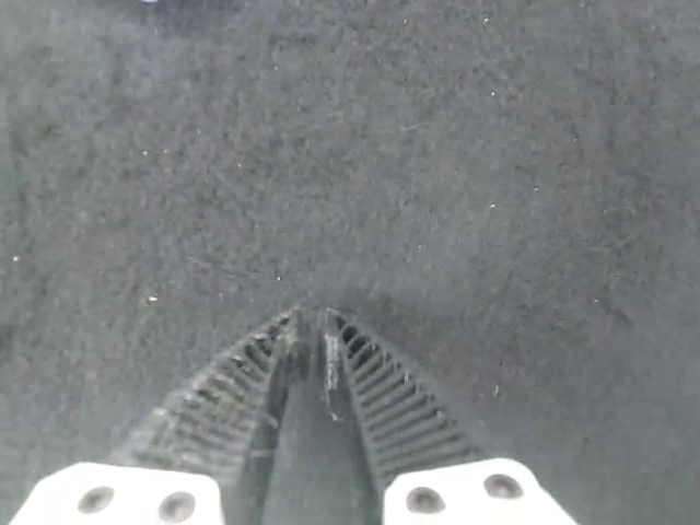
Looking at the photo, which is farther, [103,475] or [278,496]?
[278,496]

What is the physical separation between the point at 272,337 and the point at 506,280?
0.07 metres

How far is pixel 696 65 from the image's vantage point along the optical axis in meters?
0.16

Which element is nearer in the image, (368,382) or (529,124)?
(368,382)

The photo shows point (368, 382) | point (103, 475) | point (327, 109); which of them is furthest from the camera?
point (327, 109)

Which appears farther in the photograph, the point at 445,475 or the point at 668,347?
the point at 668,347

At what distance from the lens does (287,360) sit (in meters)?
0.12

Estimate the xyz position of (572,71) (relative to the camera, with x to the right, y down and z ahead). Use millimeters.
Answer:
(71, -58, 155)

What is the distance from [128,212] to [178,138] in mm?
26

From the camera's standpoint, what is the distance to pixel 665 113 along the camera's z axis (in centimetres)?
15.6

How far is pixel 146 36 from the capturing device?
14.5 cm

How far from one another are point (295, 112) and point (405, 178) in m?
0.04

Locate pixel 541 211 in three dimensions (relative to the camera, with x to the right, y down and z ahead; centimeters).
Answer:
(5.9, -1.4, 14.8)

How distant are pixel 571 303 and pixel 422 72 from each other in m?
0.08

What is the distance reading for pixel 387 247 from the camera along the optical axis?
0.14m

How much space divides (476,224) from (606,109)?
2.28 inches

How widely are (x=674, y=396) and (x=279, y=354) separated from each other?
0.376ft

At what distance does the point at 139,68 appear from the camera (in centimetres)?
14.4

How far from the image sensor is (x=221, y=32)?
149 millimetres

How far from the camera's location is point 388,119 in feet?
0.49

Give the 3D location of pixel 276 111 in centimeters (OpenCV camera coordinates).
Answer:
(-2.0, -4.4, 14.7)

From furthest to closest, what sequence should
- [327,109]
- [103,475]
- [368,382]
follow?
[327,109]
[368,382]
[103,475]

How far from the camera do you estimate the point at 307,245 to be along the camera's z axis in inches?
5.53
